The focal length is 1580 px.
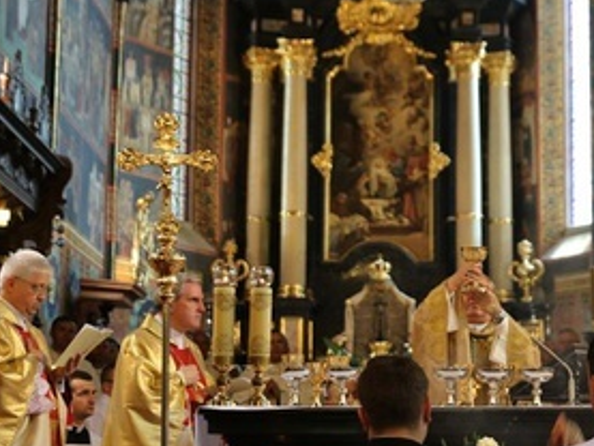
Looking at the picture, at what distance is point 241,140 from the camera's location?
2628cm

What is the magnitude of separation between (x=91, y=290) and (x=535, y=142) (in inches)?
368

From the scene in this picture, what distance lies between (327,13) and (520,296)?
235 inches

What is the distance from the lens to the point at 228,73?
26215 millimetres

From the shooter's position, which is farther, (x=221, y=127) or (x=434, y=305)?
(x=221, y=127)

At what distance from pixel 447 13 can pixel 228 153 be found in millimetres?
4327

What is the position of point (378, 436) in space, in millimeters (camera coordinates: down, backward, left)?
(592, -4393, -226)

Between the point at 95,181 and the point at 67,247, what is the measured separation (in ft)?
7.26

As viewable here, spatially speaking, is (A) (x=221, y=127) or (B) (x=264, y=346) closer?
(B) (x=264, y=346)

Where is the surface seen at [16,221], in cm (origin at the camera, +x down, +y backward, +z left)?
(-1, -1718, 296)

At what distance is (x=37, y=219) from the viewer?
17651mm

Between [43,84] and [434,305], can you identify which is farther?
[43,84]

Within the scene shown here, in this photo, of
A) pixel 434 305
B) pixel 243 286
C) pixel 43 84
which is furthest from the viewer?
pixel 243 286

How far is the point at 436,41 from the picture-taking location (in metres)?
26.6

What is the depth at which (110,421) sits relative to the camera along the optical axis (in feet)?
25.7

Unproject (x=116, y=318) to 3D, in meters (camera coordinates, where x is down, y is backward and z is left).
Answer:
(1.17, -19.81, 2.20)

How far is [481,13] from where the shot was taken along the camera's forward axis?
26.1 meters

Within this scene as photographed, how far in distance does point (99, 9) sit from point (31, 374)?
14.1m

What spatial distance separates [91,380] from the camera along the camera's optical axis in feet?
34.5

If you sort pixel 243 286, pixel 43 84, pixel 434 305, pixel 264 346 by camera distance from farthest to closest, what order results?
pixel 243 286, pixel 43 84, pixel 434 305, pixel 264 346

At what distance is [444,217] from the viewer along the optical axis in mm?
25780

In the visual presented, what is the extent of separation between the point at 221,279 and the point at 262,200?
18635 millimetres

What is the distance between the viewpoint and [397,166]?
85.6 ft
